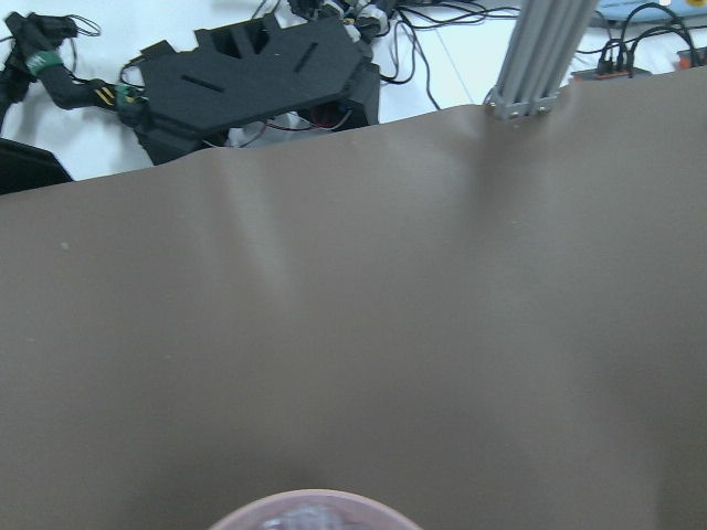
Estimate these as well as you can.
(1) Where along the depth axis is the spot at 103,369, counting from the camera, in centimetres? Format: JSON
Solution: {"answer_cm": 44.4}
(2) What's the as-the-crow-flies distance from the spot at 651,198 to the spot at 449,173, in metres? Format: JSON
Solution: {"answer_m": 0.211}
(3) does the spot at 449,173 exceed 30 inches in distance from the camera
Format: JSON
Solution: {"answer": false}
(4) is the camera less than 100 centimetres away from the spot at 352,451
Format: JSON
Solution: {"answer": true}
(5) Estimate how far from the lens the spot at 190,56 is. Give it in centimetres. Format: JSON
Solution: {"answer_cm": 58.2}
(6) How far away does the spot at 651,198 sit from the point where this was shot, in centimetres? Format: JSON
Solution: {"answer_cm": 53.3}
